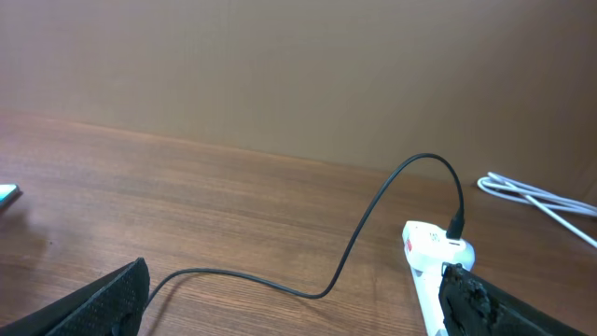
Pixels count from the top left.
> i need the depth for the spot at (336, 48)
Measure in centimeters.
53.4
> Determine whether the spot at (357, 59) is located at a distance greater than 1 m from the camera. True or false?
False.
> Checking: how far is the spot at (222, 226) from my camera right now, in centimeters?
40.1
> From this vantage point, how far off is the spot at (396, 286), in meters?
0.342
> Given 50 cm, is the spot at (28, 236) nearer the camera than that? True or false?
True.
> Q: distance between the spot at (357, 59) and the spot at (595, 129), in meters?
0.445
